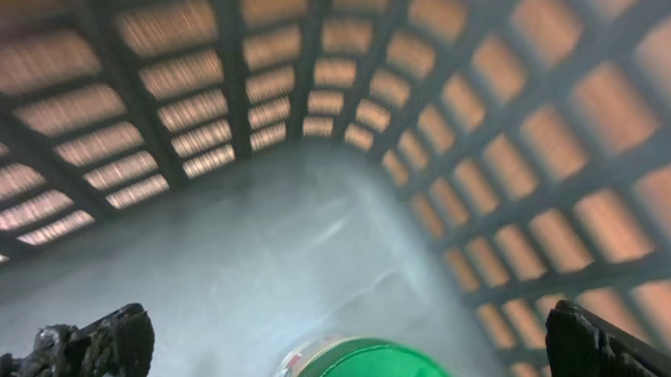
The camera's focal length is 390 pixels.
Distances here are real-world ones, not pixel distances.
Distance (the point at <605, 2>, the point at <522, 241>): 96 millimetres.
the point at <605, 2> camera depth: 102 millimetres.
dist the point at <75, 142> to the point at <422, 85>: 136 millimetres.
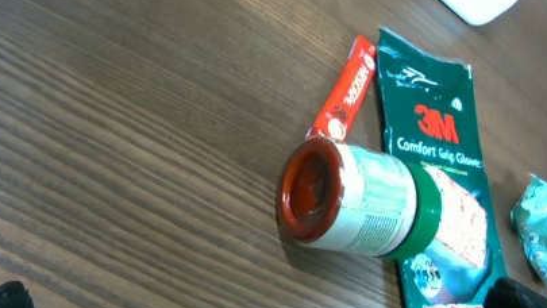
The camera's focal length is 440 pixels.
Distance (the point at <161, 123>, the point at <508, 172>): 378 millimetres.
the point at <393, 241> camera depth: 263 millimetres.
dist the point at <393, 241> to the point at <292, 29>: 184 millimetres.
